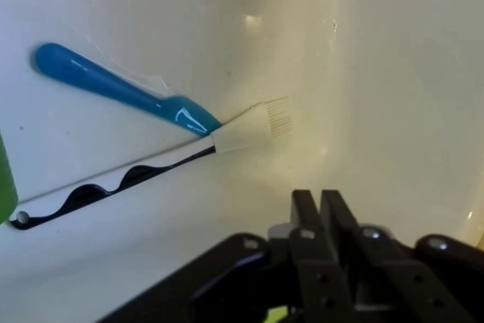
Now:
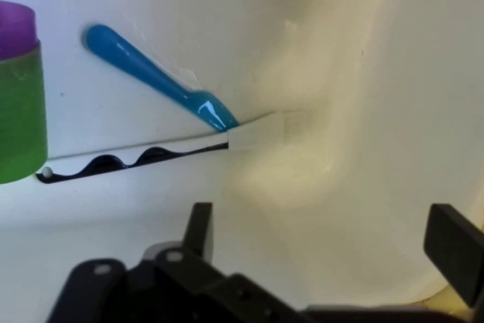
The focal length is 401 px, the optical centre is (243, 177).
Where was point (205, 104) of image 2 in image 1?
[181, 110]
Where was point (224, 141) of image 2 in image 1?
[209, 145]
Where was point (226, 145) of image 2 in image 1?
[212, 149]
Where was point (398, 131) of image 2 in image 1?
[389, 98]
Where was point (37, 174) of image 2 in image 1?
[11, 221]
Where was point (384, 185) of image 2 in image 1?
[386, 157]
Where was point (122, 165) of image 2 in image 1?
[105, 193]
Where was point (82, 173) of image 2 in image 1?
[62, 210]
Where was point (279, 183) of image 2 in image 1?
[276, 179]
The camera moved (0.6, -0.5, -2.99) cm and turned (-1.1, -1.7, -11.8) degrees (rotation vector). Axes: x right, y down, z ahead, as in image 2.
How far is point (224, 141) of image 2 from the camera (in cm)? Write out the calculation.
Match in image 1: (209, 145)
Lens distortion: small
With the camera's turn undone = (209, 145) rotated by (1.1, 1.7, 11.8) degrees = (229, 132)
Shift in y = 132 − 141 = -9 px, too small to triangulate
Depth by eye ≈ 38.4 cm
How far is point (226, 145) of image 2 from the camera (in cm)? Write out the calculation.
Match in image 1: (212, 149)
Lens distortion: small
With the camera's turn undone = (212, 149) rotated by (1.1, 1.7, 11.8) degrees = (231, 137)
Shift in y = 137 − 145 = -8 px, too small to triangulate
Depth by eye ≈ 38.7 cm
